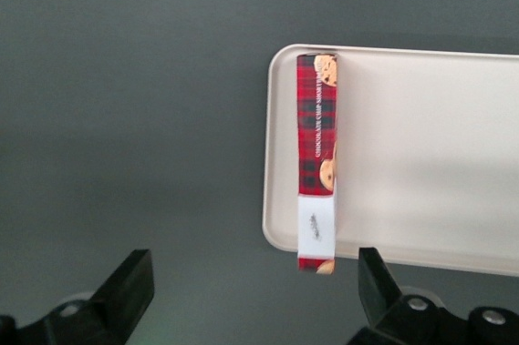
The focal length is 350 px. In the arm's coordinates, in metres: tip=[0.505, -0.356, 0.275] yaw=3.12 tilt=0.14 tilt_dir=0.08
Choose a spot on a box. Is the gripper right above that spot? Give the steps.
Box: pixel (316, 161)
Spot straight below the gripper: (297, 141)
Error right in the picture: about 0.024 m
Error up in the picture: about -0.010 m
Picture right, in the arm's axes = (cos(yaw), sin(yaw)) = (cos(3.12), sin(3.12)) = (-1.000, 0.022)
Picture up, in the arm's axes = (-sin(yaw), cos(yaw)) = (-0.022, -1.000)
Move = error right * picture right + error up * picture up = 0.024 * (-1.000, 0.022) + (-0.010) * (-0.022, -1.000) = (-0.024, 0.011) m
Target = tip + move = (0.505, -0.356) + (-0.024, 0.011) = (0.481, -0.345) m
Length of the move = sqrt((-0.024)^2 + 0.011^2) = 0.026 m
Lined up (within 0.02 m)? 0.026 >= 0.02, so no
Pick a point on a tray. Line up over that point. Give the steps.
Tray: pixel (459, 159)
Spot straight below the gripper: (297, 141)
Error right in the picture: about 0.183 m
Error up in the picture: about -0.019 m
Picture right, in the arm's axes = (cos(yaw), sin(yaw)) = (cos(3.12), sin(3.12)) = (-1.000, 0.022)
Picture up, in the arm's axes = (-sin(yaw), cos(yaw)) = (-0.022, -1.000)
Move = error right * picture right + error up * picture up = 0.183 * (-1.000, 0.022) + (-0.019) * (-0.022, -1.000) = (-0.183, 0.023) m
Target = tip + move = (0.505, -0.356) + (-0.183, 0.023) = (0.322, -0.333) m
Length of the move = sqrt((-0.183)^2 + 0.023^2) = 0.184 m
Lined up already (within 0.02 m)? 0.184 >= 0.02, so no
